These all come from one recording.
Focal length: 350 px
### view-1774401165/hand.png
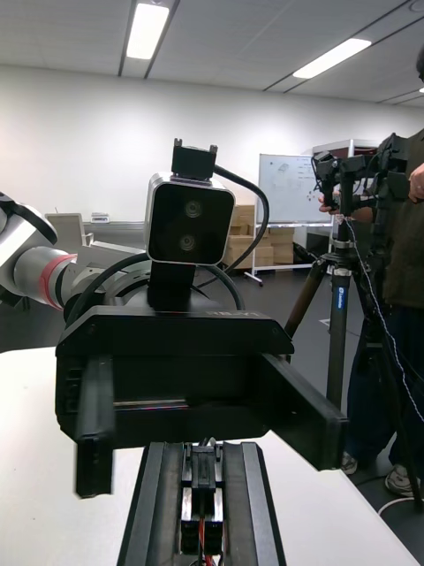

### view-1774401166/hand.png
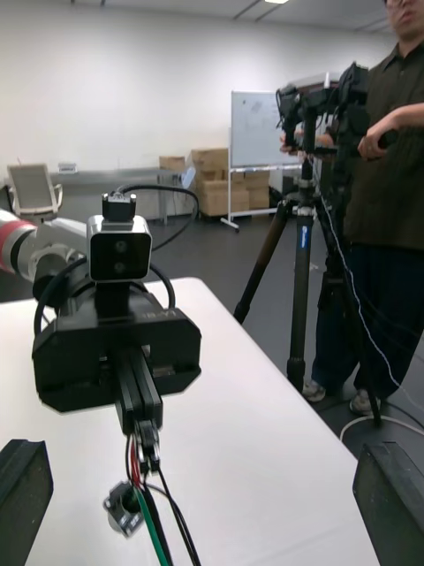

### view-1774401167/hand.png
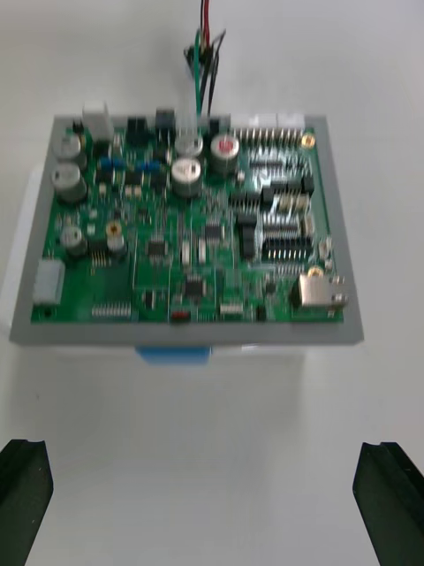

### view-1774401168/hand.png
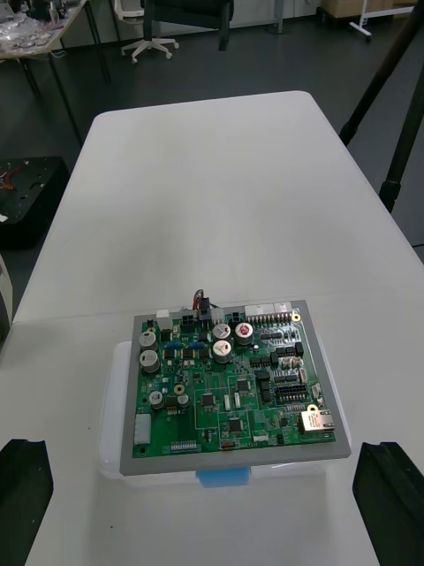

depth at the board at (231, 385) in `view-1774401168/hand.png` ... 0.3 meters
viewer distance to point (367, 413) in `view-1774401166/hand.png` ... 1.6 meters
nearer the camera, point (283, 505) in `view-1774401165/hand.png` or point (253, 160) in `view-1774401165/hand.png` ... point (283, 505) in `view-1774401165/hand.png`
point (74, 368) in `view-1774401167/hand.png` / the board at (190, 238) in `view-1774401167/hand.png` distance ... 0.2 meters
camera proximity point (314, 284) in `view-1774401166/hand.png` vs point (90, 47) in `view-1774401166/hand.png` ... point (314, 284) in `view-1774401166/hand.png`
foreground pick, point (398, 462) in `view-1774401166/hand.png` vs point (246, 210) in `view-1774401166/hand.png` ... point (398, 462) in `view-1774401166/hand.png`
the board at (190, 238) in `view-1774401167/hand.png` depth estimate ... 0.2 meters
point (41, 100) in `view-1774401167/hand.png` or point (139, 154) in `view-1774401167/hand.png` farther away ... point (41, 100) in `view-1774401167/hand.png`
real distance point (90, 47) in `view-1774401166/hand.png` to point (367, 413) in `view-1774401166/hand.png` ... 5.0 meters
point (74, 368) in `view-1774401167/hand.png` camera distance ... 0.3 meters
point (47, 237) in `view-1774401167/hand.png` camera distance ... 0.2 meters
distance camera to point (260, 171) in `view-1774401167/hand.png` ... 0.2 meters
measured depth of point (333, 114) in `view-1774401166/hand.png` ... 0.9 meters
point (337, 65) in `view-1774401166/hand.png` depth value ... 5.5 meters
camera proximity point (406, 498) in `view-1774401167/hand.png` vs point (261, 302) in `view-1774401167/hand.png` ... point (406, 498) in `view-1774401167/hand.png`
